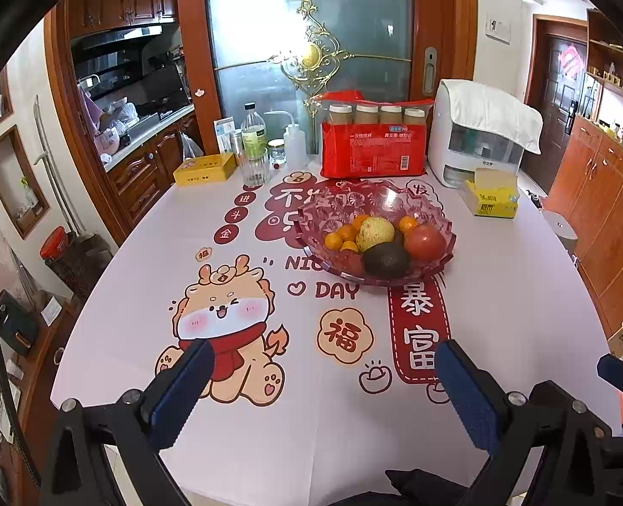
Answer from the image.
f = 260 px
- Please tell me the depth of pixel (211, 424) as seen from the camera.
[a] 16.4 inches [b] 10.7 inches [c] 25.2 inches
- b
- Please tell me the depth of pixel (388, 427) as seen from the camera.
[a] 10.3 inches [b] 29.9 inches [c] 14.7 inches [d] 20.9 inches
- a
- Please tell me the depth of pixel (272, 320) as seen from the camera.
[a] 62.3 inches [b] 30.8 inches [c] 15.3 inches [d] 7.6 inches
- c
